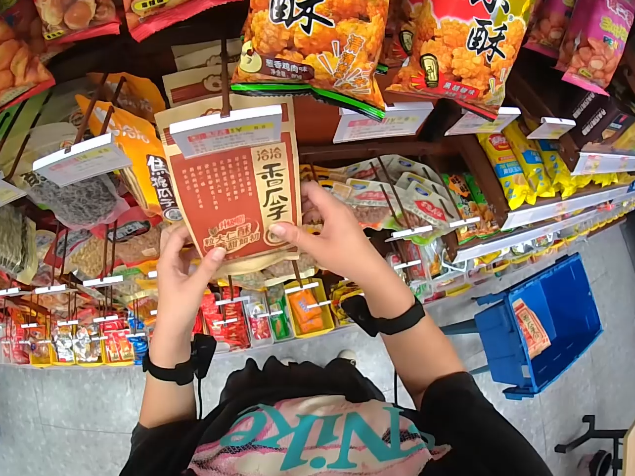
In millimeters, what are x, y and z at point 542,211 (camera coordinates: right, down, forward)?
(494, -54, 530)

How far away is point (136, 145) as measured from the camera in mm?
282

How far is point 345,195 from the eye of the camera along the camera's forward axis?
1.960 ft

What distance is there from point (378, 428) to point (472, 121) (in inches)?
12.93

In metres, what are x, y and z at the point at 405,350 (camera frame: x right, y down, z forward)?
(0.118, 0.153, 0.379)

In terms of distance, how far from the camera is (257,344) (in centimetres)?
121.0

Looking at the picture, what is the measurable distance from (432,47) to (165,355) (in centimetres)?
41.4

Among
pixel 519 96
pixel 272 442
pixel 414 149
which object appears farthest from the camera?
pixel 414 149

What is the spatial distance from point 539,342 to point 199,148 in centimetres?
119.2

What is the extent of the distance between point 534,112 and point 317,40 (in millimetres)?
349

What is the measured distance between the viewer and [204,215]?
0.987 feet

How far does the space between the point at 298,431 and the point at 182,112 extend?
1.101ft

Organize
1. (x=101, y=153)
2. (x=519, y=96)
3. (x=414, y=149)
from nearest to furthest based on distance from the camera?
(x=101, y=153) < (x=519, y=96) < (x=414, y=149)

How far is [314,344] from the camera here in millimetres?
1421

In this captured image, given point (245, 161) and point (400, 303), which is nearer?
point (245, 161)

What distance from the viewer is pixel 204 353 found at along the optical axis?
39.6 cm

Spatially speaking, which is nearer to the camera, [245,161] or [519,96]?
[245,161]

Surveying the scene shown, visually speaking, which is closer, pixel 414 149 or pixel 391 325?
pixel 391 325

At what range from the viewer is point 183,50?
0.955 ft

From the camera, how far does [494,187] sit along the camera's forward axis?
520mm

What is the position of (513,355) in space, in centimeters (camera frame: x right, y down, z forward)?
(70.1, 42.6, 86.2)

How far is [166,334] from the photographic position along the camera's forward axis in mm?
327

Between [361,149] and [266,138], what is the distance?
41.6 centimetres
